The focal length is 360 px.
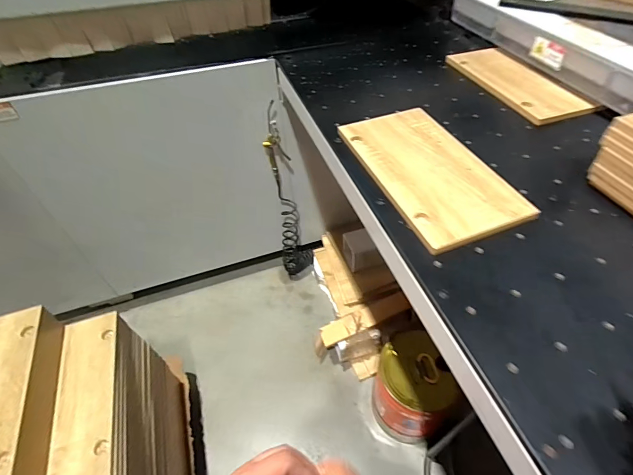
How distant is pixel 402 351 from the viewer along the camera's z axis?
3.450 ft

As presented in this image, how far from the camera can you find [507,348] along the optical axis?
1.385ft

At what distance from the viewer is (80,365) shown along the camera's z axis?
852 mm

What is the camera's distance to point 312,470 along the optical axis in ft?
1.143

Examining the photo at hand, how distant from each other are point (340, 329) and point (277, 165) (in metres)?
0.621

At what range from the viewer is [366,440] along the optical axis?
120.5 cm

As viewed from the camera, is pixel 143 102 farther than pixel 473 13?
Yes

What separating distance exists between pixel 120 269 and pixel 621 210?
63.82 inches

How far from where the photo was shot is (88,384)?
2.702 feet

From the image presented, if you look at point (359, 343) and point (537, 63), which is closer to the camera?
point (537, 63)

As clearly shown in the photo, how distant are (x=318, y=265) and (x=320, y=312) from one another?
8.06 inches

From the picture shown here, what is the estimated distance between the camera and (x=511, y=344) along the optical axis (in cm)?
42.6

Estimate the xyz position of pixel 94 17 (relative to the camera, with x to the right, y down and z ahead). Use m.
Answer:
(-0.545, -0.545, 0.936)

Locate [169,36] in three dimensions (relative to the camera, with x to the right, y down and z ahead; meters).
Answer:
(-0.389, -0.536, 0.994)

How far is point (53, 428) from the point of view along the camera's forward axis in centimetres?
75.0

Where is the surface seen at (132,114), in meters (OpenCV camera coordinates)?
(-0.614, -0.413, 1.264)

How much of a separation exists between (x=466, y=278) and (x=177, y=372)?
1.081 meters

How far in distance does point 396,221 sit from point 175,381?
988 millimetres

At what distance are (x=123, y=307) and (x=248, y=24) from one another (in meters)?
1.203

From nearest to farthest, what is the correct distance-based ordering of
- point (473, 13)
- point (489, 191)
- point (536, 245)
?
point (536, 245), point (489, 191), point (473, 13)

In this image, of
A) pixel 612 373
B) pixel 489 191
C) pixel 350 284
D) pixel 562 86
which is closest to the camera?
pixel 612 373

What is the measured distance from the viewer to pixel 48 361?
80.4 cm

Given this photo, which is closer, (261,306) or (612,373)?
(612,373)
